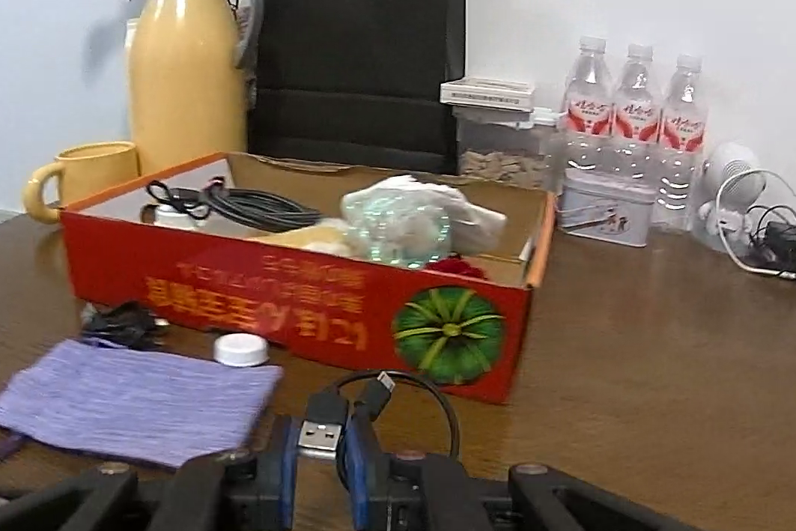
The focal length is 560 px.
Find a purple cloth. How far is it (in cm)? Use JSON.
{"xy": [159, 407], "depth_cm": 27.6}
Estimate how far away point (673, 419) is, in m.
0.272
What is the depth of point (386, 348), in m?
0.303
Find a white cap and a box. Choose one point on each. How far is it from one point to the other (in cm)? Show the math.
White cap: pixel (242, 347), depth ~ 31.9 cm
Box: pixel (334, 310), depth ~ 30.7 cm
Offset in the image plane ~ 5.7 cm
Depth offset = 31.9 - 30.7 = 1.2 cm
Total distance = sqrt(offset in the image plane**2 + depth offset**2) = sqrt(5.7**2 + 1.2**2) = 5.8 cm
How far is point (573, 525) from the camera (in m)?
0.068
